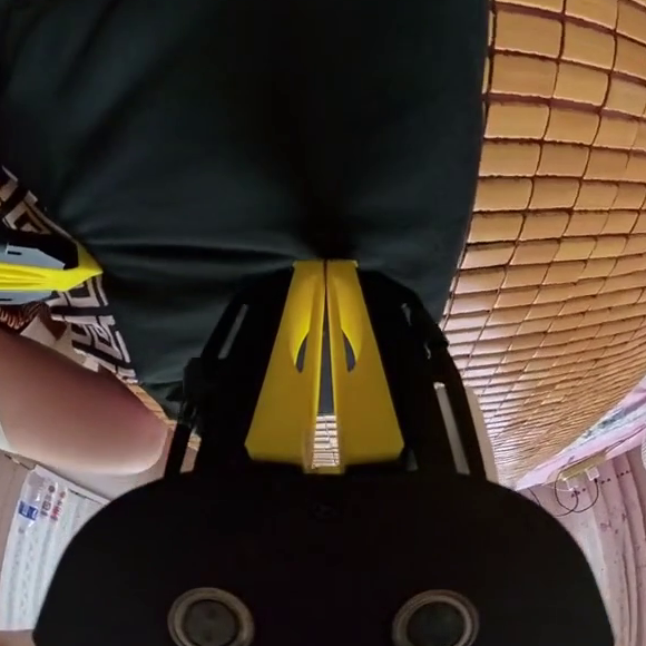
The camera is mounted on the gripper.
Q1. Say the depth of point (366, 491).
(A) 6.8 inches (B) 4.6 inches (C) 2.1 inches (D) 3.1 inches
A1. (C)

Q2. Determine whether point (107, 314) or point (524, 84) is closer to the camera.
(A) point (107, 314) (B) point (524, 84)
A2. (B)

Q3. What's the camera's distance to point (78, 328)?
(A) 4.5 inches (B) 2.1 inches (C) 9.9 inches
A3. (C)

Q4. Need to know the nearer one: point (85, 310) or point (205, 485).
(A) point (205, 485) (B) point (85, 310)
A4. (A)

Q5. How far is point (100, 310) from me, looking through this camera?
(A) 8.9 inches (B) 24.9 inches (C) 14.9 inches (D) 41.7 inches
A5. (A)

Q6. Compute the norm of the vector from point (524, 84) to point (78, 328).
(A) 8.1 inches (B) 15.9 inches
A6. (B)

Q7. Let me check the distance from point (100, 310) to point (85, 310).
(A) 0.9 inches (B) 1.3 inches
A7. (A)

